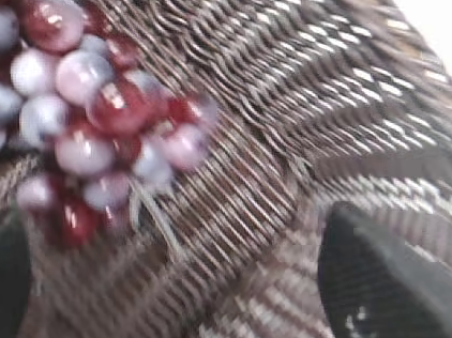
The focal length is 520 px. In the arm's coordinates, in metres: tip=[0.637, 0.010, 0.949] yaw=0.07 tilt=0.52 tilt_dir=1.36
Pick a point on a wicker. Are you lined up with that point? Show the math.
Wicker: at (250, 3)
Spot straight below the gripper: (146, 224)
Gap right in the image ~ 0.033 m
Gap up in the image ~ 0.077 m
Image right, in the arm's axes = (cos(yaw), sin(yaw)) = (cos(0.07), sin(0.07)) = (0.998, 0.070)
Image up, in the arm's axes = (-sin(yaw), cos(yaw)) = (-0.070, 0.998)
Move = gap right * image right + gap up * image up = 0.033 * (0.998, 0.070) + 0.077 * (-0.070, 0.998) = (0.028, 0.079) m
Target = tip + move = (0.637, 0.010) + (0.028, 0.079) = (0.665, 0.089) m
Length of the move = sqrt(0.028**2 + 0.079**2) = 0.084 m
Lined up (within 0.02 m)? 0.084 >= 0.02, so no
